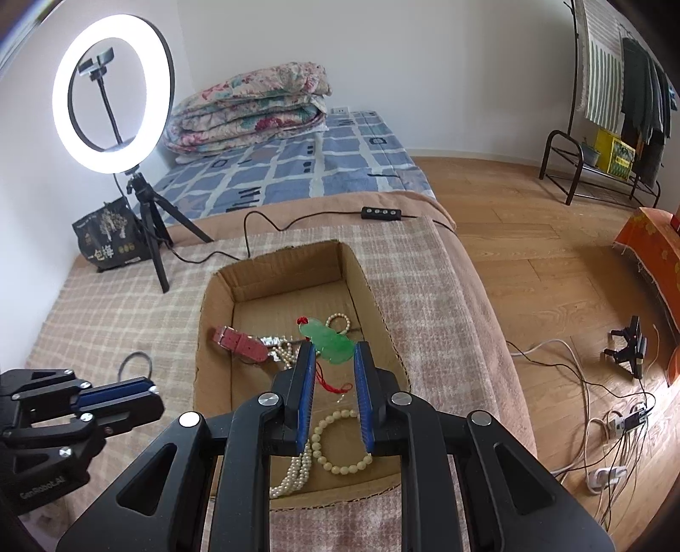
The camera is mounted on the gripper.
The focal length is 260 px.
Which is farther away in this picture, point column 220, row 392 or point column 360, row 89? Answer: Point column 360, row 89
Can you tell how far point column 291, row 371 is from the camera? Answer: 9.6 centimetres
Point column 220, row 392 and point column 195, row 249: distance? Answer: 31.3 centimetres
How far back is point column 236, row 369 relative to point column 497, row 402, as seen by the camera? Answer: 5.7 centimetres
